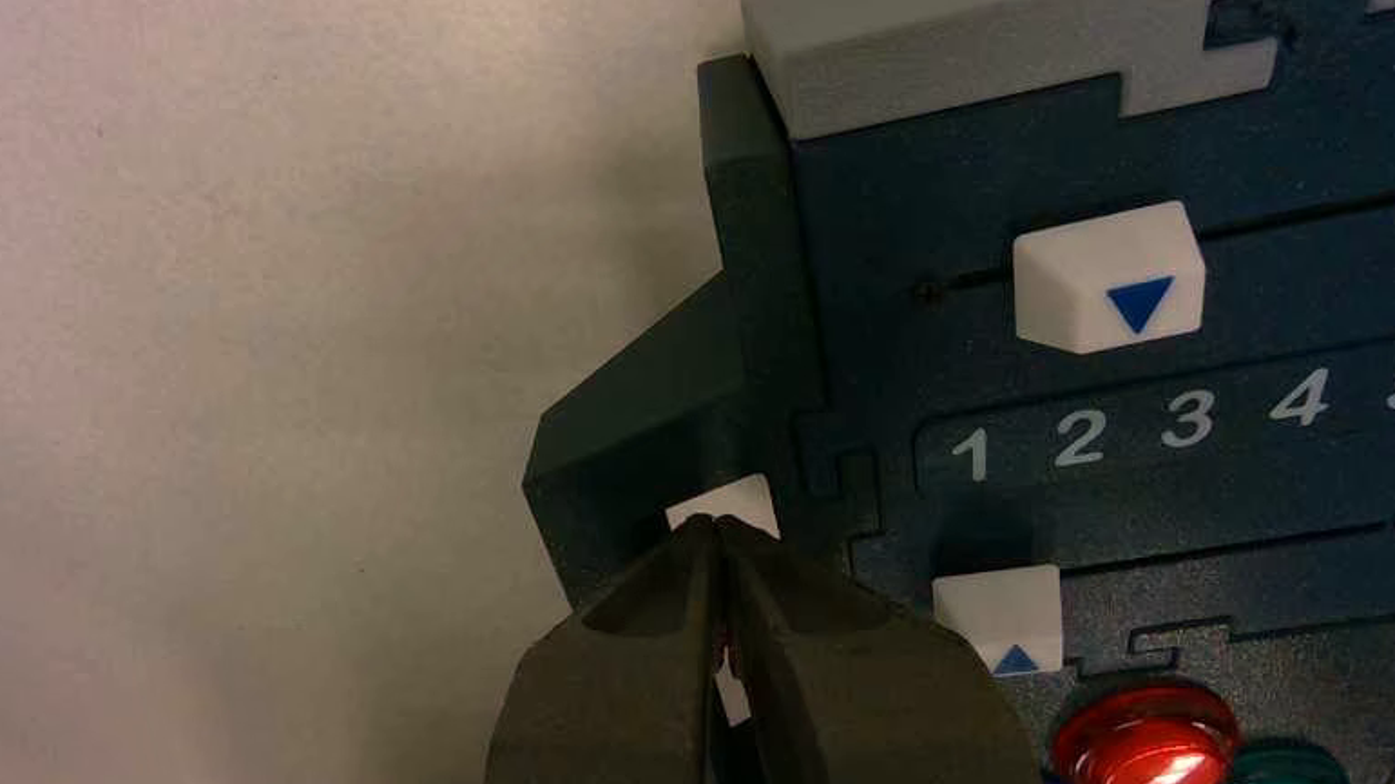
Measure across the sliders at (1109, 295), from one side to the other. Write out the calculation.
True span ≈ 1.5 cm
Edge pixels: (1094, 218), (1120, 347)
Span in pixels = sqrt((1120 - 1094)^2 + (347 - 218)^2) = 132 px
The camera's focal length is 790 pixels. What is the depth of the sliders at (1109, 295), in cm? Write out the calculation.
Depth = focal length * true span / span in pixels = 790 * 1.5 / 132 = 9.0 cm
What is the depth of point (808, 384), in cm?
10.3
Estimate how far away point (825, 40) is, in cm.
8.0
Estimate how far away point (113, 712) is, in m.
0.294
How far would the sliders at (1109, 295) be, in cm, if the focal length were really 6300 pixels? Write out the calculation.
Depth = focal length * true span / span in pixels = 6300 * 1.5 / 132 = 71.6 cm
